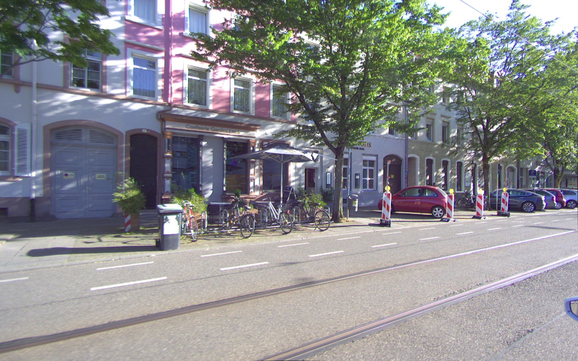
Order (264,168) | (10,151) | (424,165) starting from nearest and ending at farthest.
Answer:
(10,151)
(264,168)
(424,165)

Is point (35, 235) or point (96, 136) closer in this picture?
point (35, 235)

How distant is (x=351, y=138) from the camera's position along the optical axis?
477 inches

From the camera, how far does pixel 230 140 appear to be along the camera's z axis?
14.9 meters

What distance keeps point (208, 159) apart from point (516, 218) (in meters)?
14.6

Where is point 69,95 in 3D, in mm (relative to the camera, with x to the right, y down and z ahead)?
(-8528, -3213, 11380)

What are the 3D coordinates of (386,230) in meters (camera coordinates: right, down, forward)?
(3.35, 1.60, 10.37)

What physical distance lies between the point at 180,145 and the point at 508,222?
55.9 feet

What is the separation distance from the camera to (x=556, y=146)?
24.0m

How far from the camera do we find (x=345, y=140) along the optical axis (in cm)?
1242

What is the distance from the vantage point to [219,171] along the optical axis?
14.6 m

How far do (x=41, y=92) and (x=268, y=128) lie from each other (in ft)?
31.0

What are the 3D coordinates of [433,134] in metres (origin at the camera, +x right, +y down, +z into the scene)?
(11.59, -3.75, 24.17)

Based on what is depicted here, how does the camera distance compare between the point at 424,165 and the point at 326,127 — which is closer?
the point at 326,127

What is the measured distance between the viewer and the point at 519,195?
64.4 ft

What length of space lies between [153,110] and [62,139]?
138 inches

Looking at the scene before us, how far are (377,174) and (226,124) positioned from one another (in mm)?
11252

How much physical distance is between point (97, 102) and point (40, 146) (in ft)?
8.29

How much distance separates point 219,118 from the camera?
14.5m

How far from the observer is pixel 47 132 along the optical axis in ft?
36.4

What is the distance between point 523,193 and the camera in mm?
19560

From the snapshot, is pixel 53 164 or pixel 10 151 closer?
pixel 10 151

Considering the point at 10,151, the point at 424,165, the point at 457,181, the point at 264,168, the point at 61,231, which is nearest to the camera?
the point at 61,231
